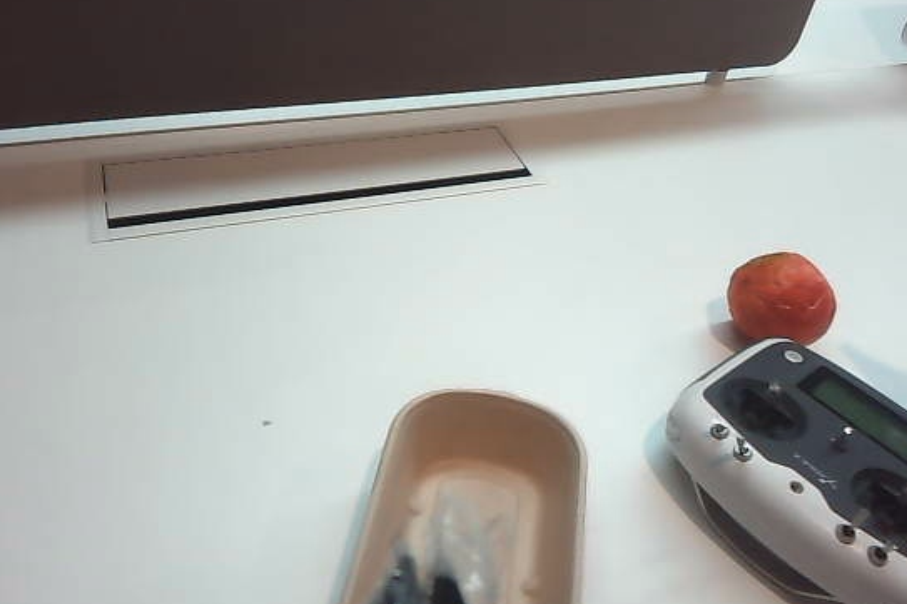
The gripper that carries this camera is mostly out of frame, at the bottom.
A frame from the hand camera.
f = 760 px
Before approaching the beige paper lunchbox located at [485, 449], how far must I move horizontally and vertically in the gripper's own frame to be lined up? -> Right 1 mm, then down 236 mm
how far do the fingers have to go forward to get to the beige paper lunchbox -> About 294 mm
